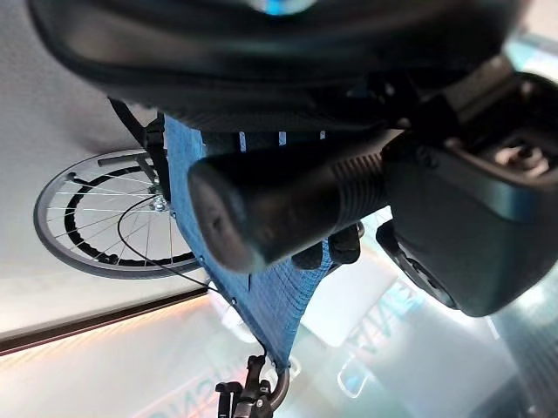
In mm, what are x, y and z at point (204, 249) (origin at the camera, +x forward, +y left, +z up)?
(336, 112, -42)

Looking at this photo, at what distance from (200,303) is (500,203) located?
1462mm

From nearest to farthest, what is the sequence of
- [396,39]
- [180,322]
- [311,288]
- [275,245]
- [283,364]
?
1. [396,39]
2. [275,245]
3. [311,288]
4. [283,364]
5. [180,322]

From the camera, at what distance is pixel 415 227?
7.3cm

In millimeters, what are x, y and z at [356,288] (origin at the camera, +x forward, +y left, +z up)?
(1305, -318, -358)

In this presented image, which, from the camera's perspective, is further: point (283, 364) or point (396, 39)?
point (283, 364)

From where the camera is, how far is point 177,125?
28.0 centimetres

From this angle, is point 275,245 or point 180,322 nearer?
point 275,245

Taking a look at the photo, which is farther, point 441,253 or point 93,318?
point 93,318

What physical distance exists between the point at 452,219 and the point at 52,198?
2.443ft

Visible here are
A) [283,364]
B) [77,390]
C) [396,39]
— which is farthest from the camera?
[77,390]

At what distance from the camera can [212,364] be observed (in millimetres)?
1152

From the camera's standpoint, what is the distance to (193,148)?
10.28 inches

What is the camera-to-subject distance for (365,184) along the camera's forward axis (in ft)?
0.257

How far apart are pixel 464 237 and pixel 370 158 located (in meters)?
0.032

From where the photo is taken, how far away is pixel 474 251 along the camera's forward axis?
0.061m

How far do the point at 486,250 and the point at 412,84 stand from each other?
0.040 meters

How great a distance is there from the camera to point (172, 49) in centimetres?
4.6

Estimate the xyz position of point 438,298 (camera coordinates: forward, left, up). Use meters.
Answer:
(0.083, -0.046, -0.026)

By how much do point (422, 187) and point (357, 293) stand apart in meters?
1.332

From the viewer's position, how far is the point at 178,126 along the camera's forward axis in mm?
278

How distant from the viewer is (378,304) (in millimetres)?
1265

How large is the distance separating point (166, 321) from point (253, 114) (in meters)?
1.355
